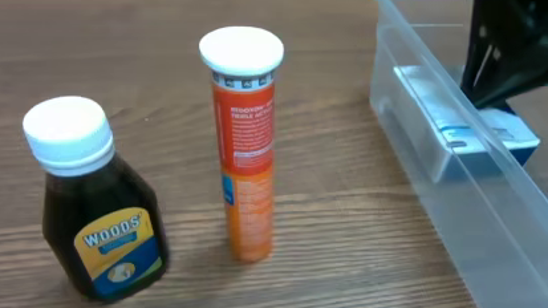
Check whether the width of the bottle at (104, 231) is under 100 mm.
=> yes
